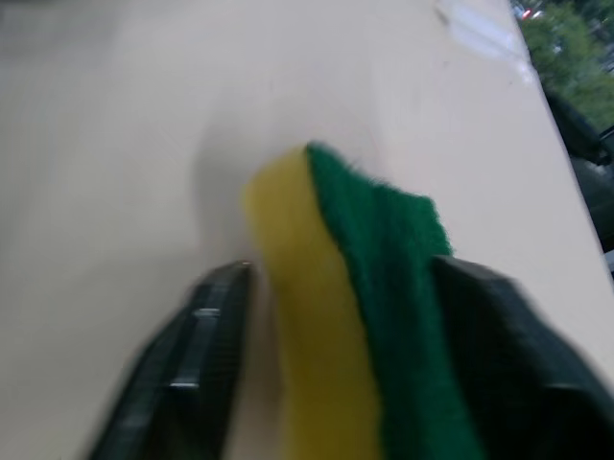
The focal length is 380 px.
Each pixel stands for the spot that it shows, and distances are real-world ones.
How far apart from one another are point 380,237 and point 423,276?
1.6 cm

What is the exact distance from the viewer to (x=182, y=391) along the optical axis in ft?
0.20

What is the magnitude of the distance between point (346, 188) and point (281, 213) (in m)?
0.02

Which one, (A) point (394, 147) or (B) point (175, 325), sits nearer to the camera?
(B) point (175, 325)

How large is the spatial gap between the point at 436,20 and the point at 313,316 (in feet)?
0.95

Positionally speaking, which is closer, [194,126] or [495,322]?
[495,322]

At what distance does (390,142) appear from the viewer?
0.18 meters

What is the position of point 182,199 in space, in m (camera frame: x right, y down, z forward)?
(-0.036, -0.009, 0.114)

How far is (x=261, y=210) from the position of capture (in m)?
0.11

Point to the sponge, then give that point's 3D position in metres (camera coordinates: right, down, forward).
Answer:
[355, 307], at (0.013, 0.019, 0.094)

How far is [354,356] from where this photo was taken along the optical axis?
89mm

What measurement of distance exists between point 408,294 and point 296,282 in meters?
0.03

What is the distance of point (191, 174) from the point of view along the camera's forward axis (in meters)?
0.12

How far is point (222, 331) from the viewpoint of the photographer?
0.07 meters

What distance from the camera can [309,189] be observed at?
107 mm

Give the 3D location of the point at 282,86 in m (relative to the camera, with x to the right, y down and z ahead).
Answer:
(-0.008, -0.063, 0.165)

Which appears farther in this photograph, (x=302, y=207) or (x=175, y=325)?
(x=302, y=207)

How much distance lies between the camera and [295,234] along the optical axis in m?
0.10
